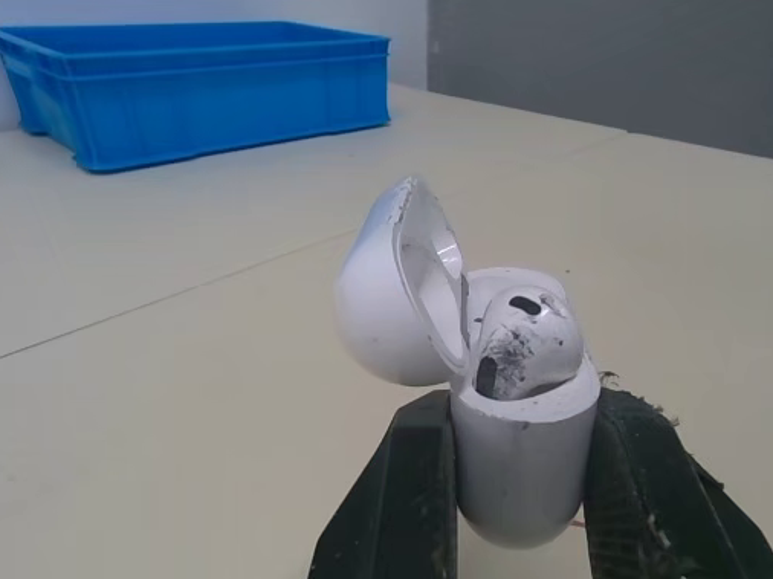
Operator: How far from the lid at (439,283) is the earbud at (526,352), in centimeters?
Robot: 1.8 cm
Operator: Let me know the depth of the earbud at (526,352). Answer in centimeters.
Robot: 7.6 cm
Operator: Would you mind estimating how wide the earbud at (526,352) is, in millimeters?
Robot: 14 mm
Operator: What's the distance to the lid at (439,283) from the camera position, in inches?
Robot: 3.4 in
